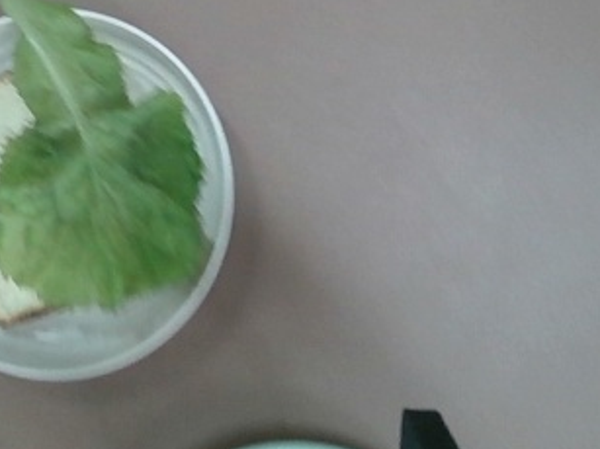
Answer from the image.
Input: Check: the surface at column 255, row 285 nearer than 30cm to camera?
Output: No.
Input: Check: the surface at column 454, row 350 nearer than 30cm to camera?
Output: No.
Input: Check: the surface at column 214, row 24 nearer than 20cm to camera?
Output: No.
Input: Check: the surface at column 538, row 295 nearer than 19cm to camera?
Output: No.
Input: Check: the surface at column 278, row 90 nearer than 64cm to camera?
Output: Yes.
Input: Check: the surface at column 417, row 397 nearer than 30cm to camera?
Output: No.
